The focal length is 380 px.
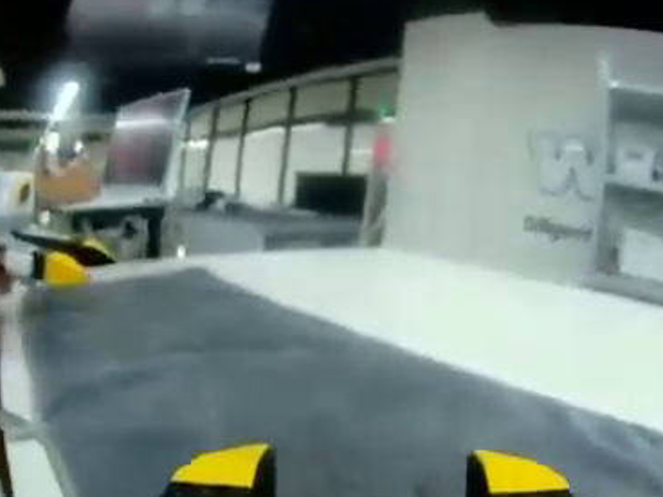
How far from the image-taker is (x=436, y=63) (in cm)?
291.9

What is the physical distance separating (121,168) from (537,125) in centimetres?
268.0

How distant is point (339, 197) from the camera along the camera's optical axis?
144.43 inches

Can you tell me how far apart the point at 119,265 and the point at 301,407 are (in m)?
0.57

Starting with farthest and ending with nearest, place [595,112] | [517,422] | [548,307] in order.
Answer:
[595,112] > [548,307] > [517,422]

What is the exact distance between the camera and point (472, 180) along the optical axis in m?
2.79

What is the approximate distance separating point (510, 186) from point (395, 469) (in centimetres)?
279.3

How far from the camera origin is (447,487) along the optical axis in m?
0.18

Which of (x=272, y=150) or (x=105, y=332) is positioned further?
(x=272, y=150)

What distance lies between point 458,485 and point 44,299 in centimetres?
52.7

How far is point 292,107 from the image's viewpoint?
453.6 centimetres

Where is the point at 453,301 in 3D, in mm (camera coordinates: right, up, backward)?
(214, -93, -643)

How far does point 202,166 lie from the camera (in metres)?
5.26

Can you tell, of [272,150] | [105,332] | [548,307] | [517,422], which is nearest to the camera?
[517,422]

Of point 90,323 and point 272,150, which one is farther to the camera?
point 272,150

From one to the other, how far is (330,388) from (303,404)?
0.04 m

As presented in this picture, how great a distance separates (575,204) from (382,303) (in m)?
2.38

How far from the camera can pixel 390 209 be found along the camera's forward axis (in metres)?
3.29

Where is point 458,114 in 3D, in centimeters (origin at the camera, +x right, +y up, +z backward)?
(101.1, 110.5, -284.1)

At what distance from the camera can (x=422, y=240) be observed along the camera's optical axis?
3.09 metres

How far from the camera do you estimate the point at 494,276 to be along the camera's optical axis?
38.74 inches

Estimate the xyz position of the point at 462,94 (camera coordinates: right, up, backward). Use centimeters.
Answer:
(104.2, 127.6, -280.5)

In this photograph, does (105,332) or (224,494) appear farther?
(105,332)
